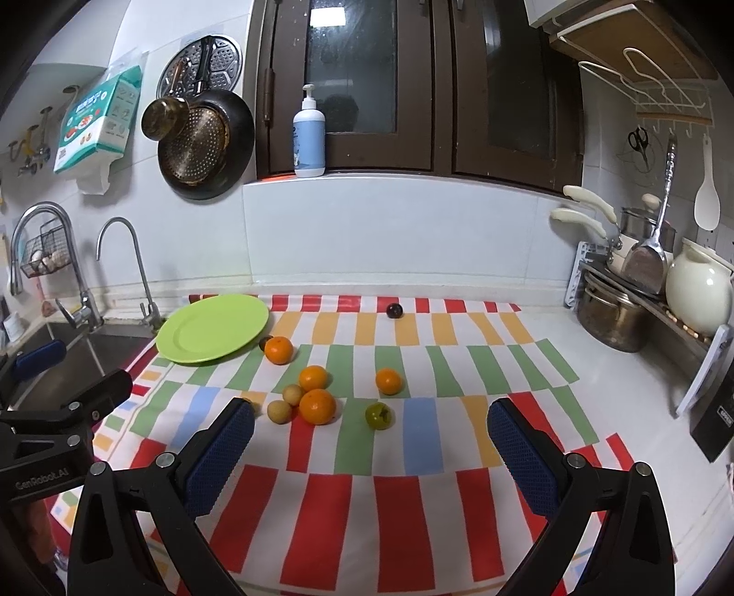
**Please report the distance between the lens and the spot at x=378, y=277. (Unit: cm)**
About 55.0cm

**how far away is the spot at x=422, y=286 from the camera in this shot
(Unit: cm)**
About 54.6cm

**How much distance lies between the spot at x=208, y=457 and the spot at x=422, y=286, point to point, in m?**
About 0.511m

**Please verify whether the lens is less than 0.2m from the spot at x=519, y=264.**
No

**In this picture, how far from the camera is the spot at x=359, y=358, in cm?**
About 40.6cm

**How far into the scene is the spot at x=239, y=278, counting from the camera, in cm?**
About 54.5cm

